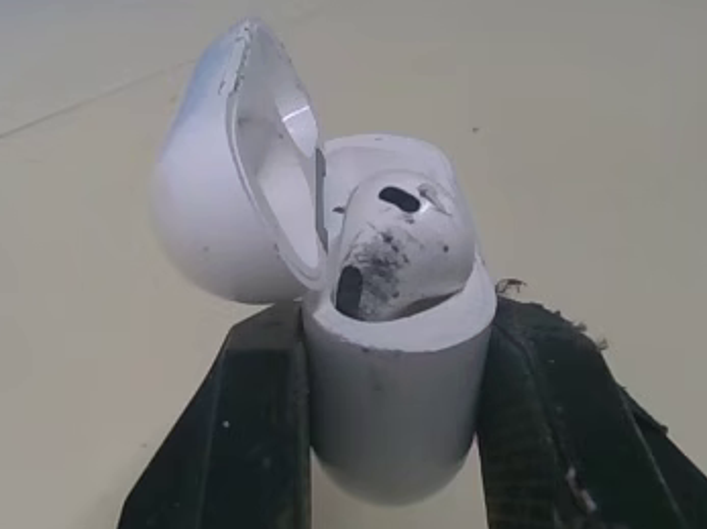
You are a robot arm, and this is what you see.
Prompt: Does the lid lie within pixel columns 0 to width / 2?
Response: yes

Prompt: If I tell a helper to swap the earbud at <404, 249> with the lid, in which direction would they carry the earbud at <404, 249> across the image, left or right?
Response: left

